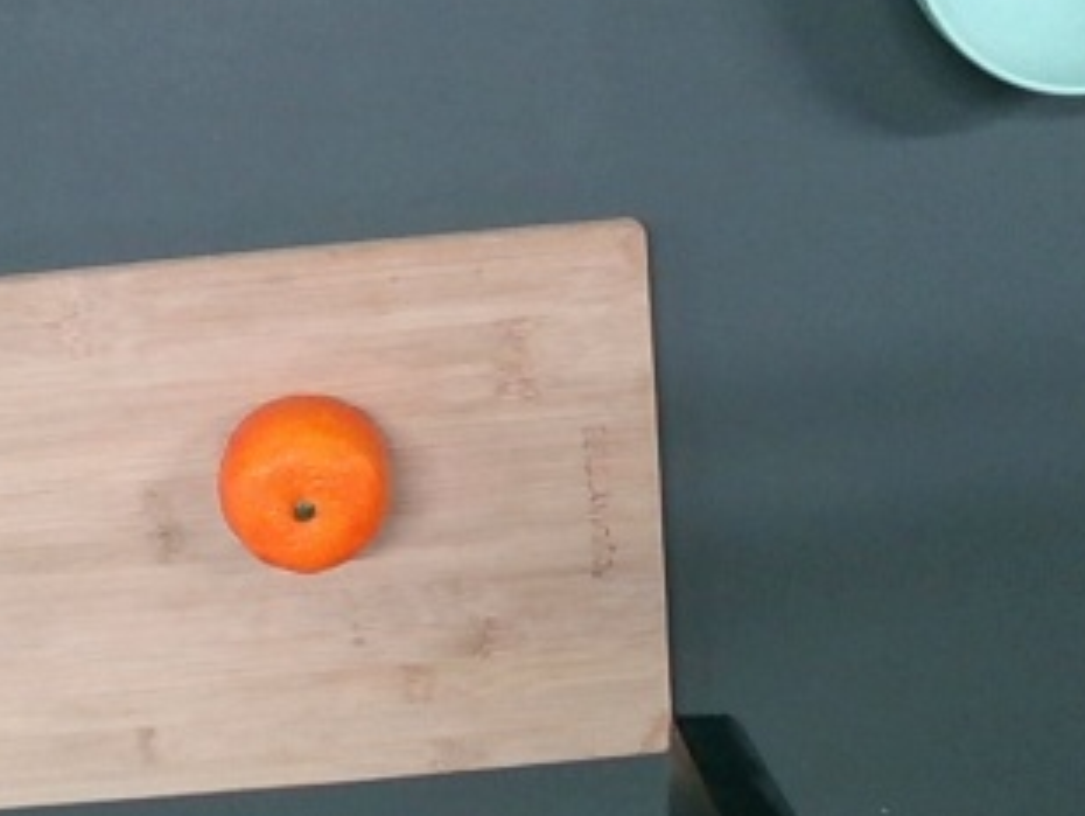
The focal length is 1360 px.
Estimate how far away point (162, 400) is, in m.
0.570
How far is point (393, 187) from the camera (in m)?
0.564
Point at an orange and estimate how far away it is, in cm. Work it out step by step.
Location: (302, 481)
Endpoints: (218, 485), (393, 485)
Size in the image = 393 - 218 = 175 px
Physical size ≈ 6.8 cm
Distance = focal length * physical size / size in the image = 1360 * 6.8 / 175 = 52.8 cm
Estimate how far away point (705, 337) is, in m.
0.575
